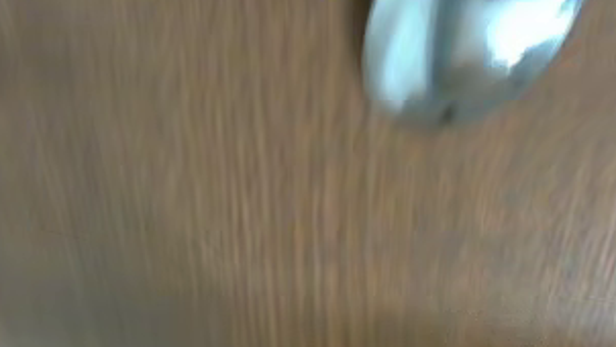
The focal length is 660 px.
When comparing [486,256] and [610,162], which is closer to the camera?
[610,162]

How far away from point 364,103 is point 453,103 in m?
0.023

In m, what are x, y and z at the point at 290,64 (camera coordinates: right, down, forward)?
(-0.005, -0.029, 0.179)

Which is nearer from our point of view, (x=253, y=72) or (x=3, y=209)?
(x=253, y=72)

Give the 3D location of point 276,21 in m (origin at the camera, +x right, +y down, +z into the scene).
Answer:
(-0.008, -0.039, 0.174)

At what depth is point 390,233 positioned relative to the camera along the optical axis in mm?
198

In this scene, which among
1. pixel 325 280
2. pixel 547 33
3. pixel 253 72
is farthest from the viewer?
pixel 325 280

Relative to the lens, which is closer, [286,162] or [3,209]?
[286,162]

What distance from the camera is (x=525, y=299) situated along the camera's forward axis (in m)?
0.198

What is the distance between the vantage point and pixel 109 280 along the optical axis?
234 millimetres

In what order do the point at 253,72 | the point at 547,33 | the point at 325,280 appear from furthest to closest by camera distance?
the point at 325,280
the point at 253,72
the point at 547,33

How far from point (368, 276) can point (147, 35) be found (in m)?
0.098

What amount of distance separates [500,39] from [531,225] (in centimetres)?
5.5

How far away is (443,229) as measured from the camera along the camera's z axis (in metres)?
0.193

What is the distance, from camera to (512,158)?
17.8 centimetres

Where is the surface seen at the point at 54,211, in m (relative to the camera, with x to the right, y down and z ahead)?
(-0.088, 0.013, 0.225)

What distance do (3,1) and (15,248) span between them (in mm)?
93

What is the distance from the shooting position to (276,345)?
231 mm

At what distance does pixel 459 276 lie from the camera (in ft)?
0.655

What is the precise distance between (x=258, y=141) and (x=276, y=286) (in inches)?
2.10

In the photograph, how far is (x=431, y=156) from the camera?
0.182 m

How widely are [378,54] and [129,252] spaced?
112 mm

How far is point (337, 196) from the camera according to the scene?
0.196m
